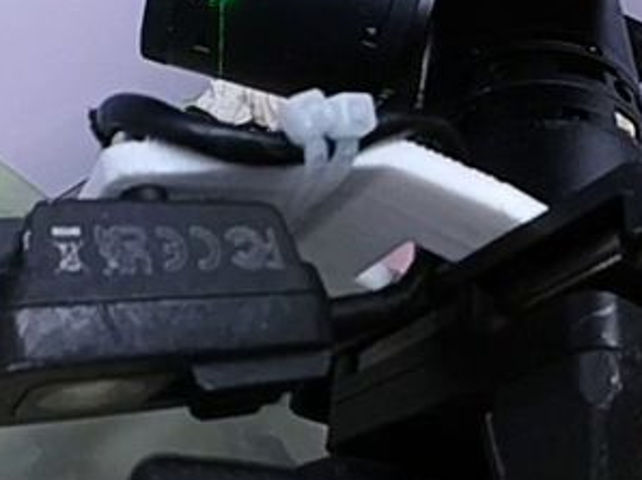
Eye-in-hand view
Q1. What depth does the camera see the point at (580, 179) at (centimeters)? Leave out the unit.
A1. 13.3

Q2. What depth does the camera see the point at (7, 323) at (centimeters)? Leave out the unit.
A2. 7.5

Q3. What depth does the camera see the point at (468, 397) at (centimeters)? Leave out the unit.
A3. 10.8

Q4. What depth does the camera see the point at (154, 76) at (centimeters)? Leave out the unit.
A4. 62.9

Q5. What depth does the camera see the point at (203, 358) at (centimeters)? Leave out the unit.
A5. 8.9

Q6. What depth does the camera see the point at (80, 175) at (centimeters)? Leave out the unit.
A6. 57.4

